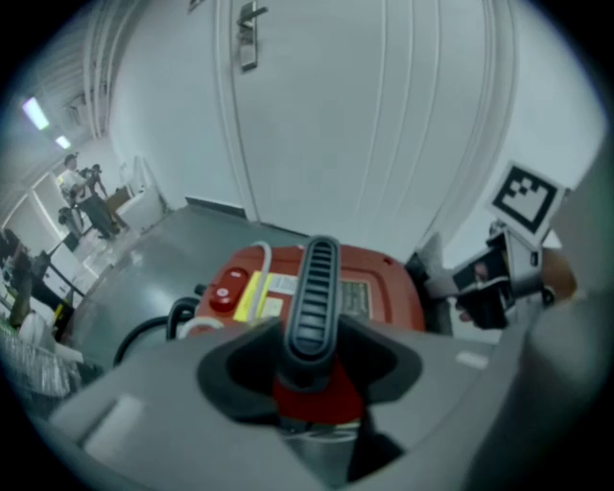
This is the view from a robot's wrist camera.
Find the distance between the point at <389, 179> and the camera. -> 45.2 cm
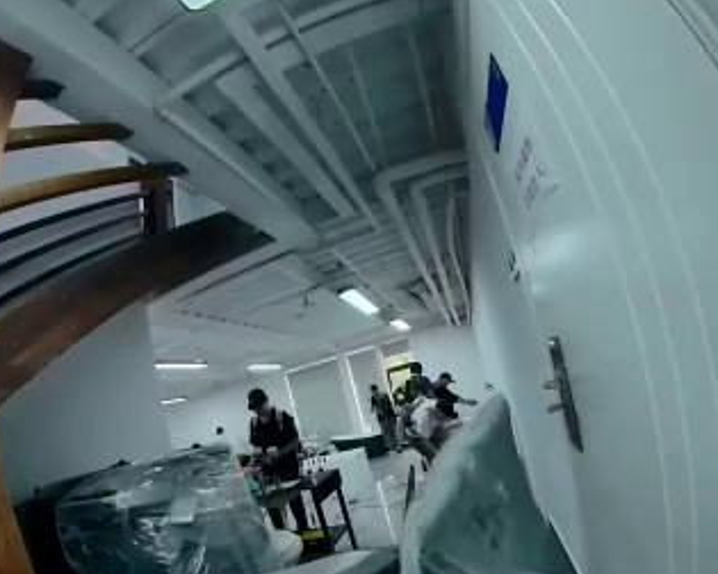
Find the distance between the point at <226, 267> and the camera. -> 272.1 cm
